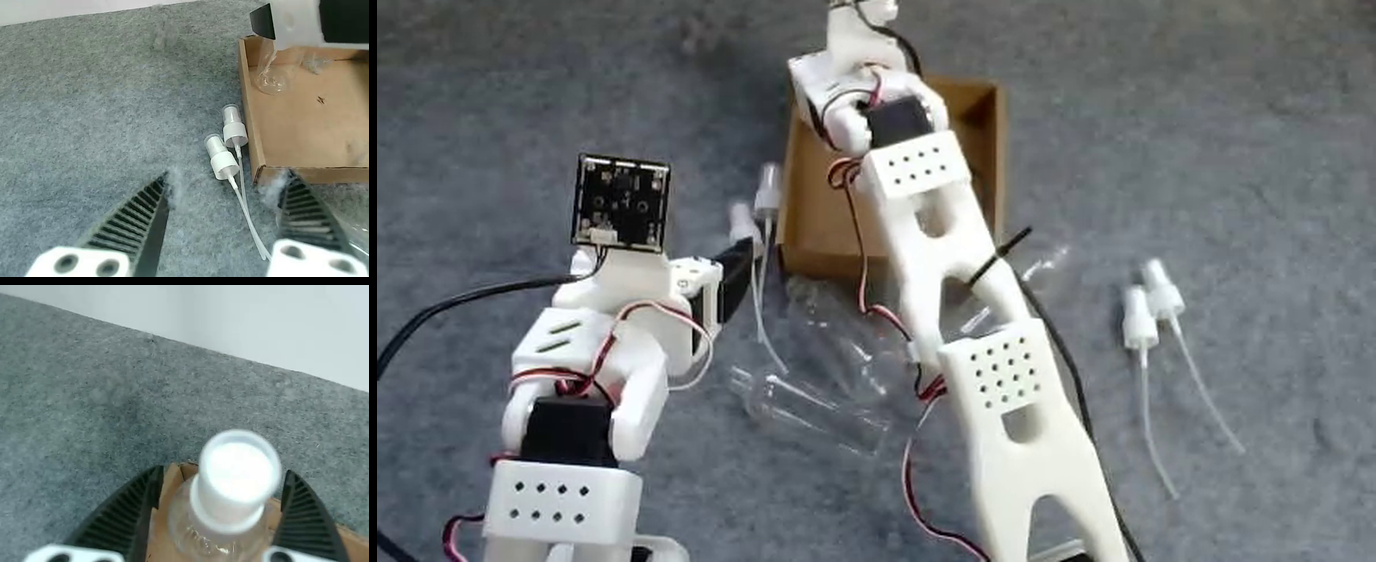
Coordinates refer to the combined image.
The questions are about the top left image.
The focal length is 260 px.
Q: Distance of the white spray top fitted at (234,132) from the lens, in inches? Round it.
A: ~10 in
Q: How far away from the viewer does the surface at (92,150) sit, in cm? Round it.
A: ~27 cm
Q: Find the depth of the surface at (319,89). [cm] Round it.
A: ~28 cm
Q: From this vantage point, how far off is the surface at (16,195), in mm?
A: ~255 mm
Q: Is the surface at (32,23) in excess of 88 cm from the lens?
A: no
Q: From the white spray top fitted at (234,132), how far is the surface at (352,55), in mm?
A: ~172 mm
